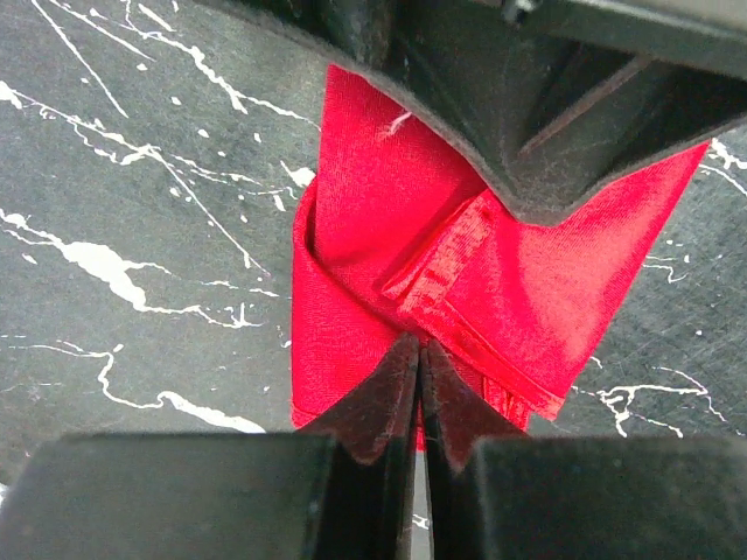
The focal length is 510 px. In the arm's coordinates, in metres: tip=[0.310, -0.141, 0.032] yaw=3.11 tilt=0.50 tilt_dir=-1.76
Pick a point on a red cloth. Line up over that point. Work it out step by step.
Red cloth: at (419, 261)
Spot straight below the gripper: (414, 317)
Gap right in the image ≈ 0.001 m
Gap up in the image ≈ 0.025 m
Image right, in the arm's axes = (cos(yaw), sin(yaw)) = (cos(3.11), sin(3.11)) = (-1.000, 0.032)
Image up, in the arm's axes = (-sin(yaw), cos(yaw)) = (-0.032, -1.000)
Move = gap right * image right + gap up * image up = 0.001 * (-1.000, 0.032) + 0.025 * (-0.032, -1.000) = (-0.002, -0.025) m
Target = tip + move = (0.310, -0.141) + (-0.002, -0.025) = (0.308, -0.166) m
Length of the move = sqrt((-0.002)^2 + (-0.025)^2) = 0.025 m
Lined up to begin with (within 0.02 m)? 0.025 >= 0.02, so no
